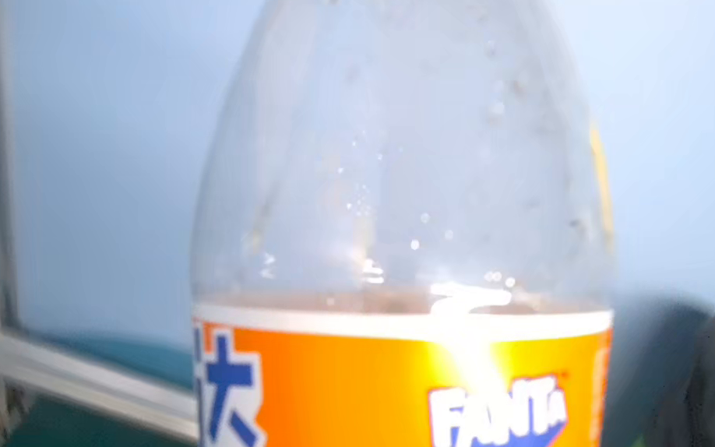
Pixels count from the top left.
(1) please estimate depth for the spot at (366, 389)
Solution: About 5.5 centimeters from the camera.
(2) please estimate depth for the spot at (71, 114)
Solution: About 39.7 centimeters from the camera.
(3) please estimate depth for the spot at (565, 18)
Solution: About 33.9 centimeters from the camera.
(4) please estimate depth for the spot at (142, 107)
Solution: About 39.0 centimeters from the camera.
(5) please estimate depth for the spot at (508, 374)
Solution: About 5.7 centimeters from the camera.
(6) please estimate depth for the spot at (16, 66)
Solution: About 38.6 centimeters from the camera.
